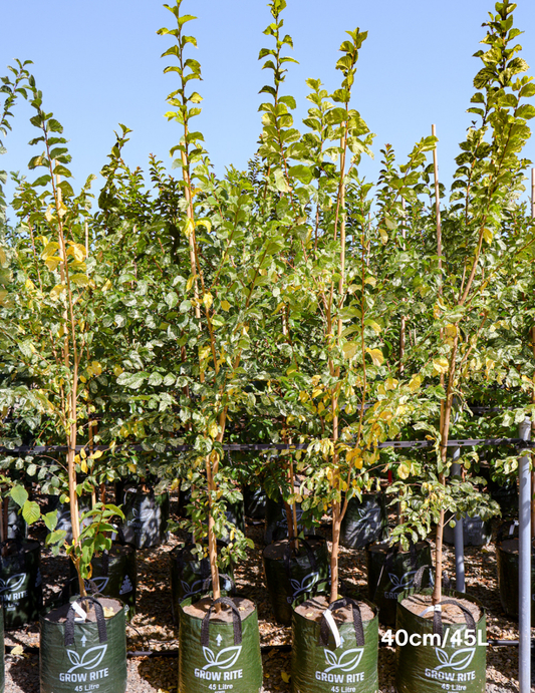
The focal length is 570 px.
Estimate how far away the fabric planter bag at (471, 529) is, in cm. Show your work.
Endpoints: (443, 531), (491, 531)
Actual size ≈ 39.4 cm
Size in the image = 491 - 443 = 48 px
Depth = focal length * actual size / size in the image = 570 * 39.4 / 48 = 467.9 cm
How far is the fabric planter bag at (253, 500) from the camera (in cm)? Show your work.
Endpoints: (250, 485), (250, 517)
Actual size ≈ 30.3 cm
Size in the image = 517 - 485 = 32 px
Depth = focal length * actual size / size in the image = 570 * 30.3 / 32 = 539.7 cm
